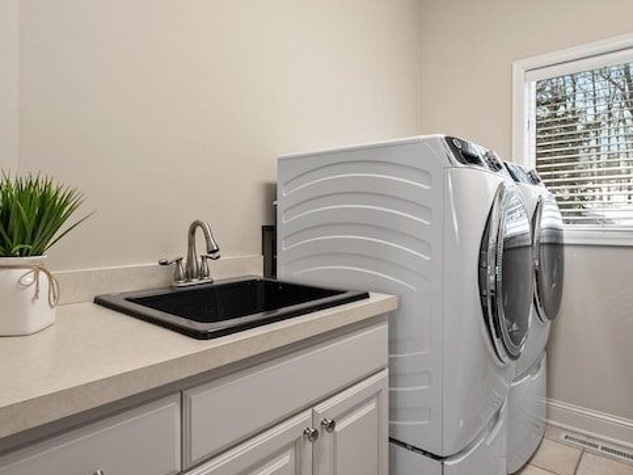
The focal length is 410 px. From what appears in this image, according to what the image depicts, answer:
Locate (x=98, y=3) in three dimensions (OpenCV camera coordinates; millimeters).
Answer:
(-701, -753, 1258)

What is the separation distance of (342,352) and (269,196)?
0.92 meters

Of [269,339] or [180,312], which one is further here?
[180,312]

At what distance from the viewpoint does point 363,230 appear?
1.49 m

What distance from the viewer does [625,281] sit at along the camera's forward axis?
2381mm

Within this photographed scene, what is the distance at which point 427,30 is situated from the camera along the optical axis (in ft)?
10.2

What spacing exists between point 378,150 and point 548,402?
6.84ft

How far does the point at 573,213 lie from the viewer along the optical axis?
8.49 feet

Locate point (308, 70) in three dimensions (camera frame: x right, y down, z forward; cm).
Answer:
(-5, -87, 213)

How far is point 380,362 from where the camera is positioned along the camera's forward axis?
1365 mm

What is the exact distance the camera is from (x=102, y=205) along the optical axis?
1.30 meters

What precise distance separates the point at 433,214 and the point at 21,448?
1152 millimetres

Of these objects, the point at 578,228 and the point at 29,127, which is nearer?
the point at 29,127

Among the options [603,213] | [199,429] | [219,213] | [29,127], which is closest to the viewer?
[199,429]

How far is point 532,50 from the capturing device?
2.65m

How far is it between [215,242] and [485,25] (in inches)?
95.7

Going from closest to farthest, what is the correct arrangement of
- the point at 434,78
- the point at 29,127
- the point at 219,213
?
the point at 29,127 → the point at 219,213 → the point at 434,78

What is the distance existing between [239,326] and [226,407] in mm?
168

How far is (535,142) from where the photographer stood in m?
2.71

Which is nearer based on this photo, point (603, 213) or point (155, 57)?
point (155, 57)

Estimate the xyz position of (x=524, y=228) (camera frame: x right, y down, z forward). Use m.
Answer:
(0.83, -0.04, 1.75)

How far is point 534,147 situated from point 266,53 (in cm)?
182

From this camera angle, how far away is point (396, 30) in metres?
2.86
